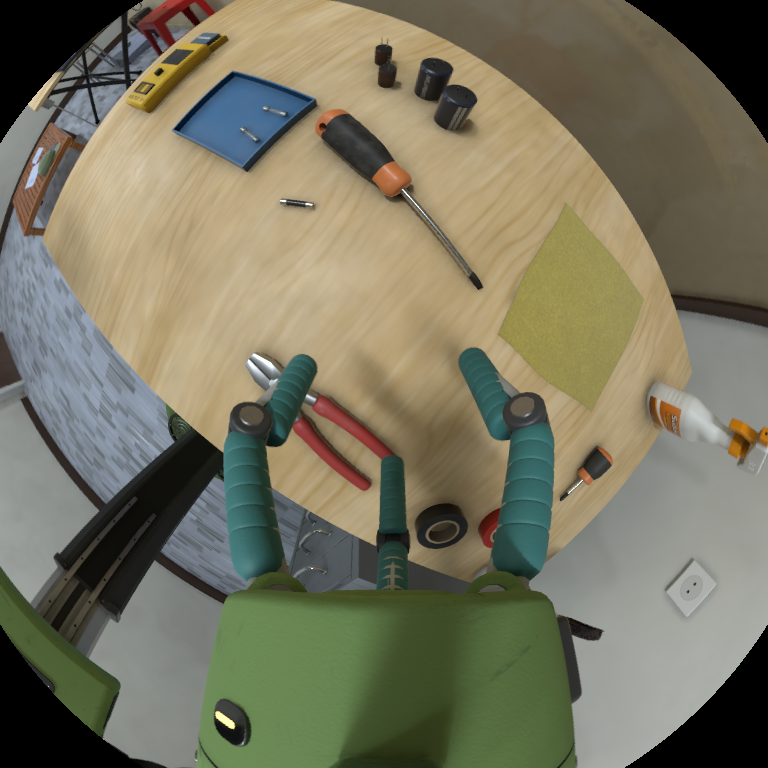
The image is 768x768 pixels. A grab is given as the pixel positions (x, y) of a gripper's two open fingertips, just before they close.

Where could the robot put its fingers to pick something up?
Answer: [[362, 189], [391, 146]]

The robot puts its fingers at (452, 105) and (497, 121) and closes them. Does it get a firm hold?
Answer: No

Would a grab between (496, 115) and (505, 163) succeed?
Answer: No

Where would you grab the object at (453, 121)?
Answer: [[426, 101], [477, 122]]

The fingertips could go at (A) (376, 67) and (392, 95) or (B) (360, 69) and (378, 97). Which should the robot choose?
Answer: A

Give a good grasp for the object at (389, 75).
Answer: [[373, 86], [398, 73]]

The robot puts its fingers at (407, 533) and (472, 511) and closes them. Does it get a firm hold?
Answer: Yes

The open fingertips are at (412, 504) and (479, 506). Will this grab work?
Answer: No

